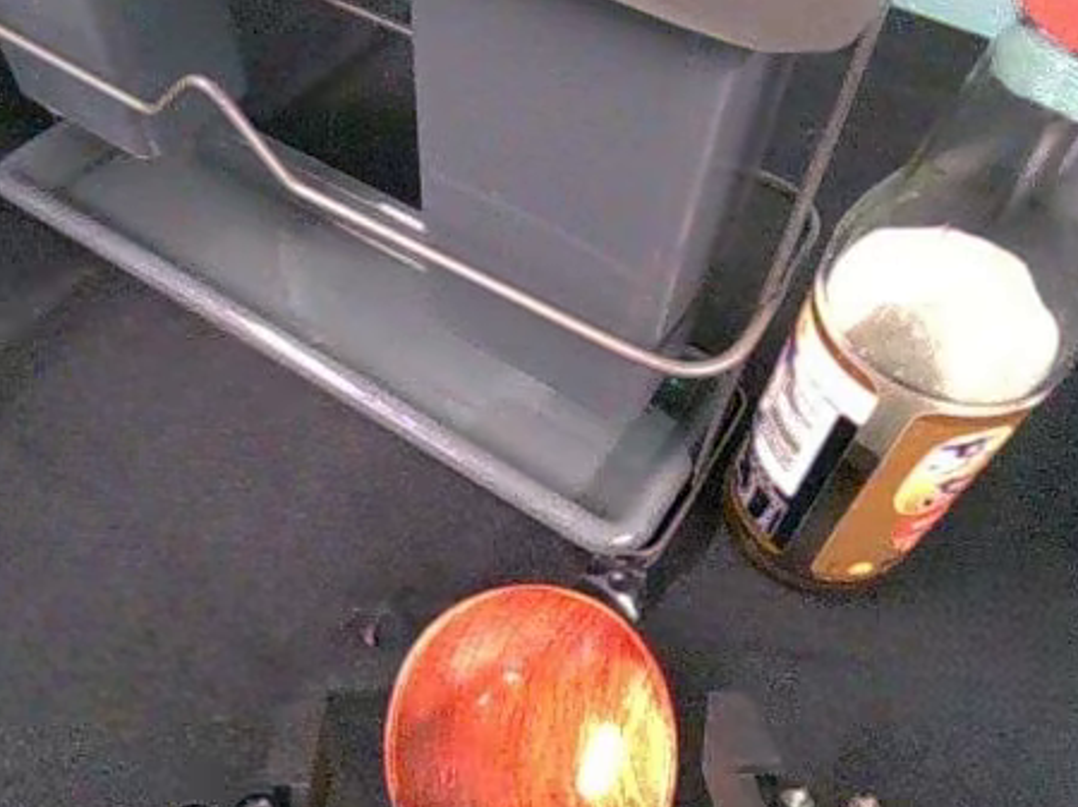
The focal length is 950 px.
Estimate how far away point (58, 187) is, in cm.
29.7
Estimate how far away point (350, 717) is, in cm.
22.0
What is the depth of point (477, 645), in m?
0.200
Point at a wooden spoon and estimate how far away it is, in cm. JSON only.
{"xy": [528, 736], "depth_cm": 19.8}
